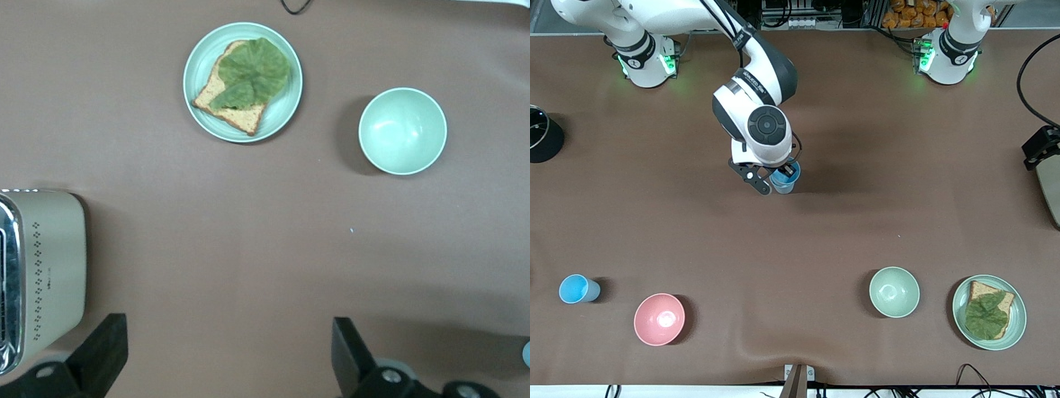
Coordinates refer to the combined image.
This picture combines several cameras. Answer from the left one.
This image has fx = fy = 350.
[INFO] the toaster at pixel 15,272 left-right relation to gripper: left
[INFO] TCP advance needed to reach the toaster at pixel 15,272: 29 cm
